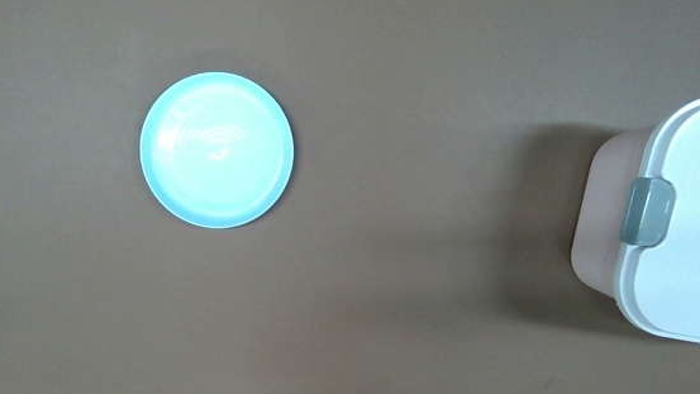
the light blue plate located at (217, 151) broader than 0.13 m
yes

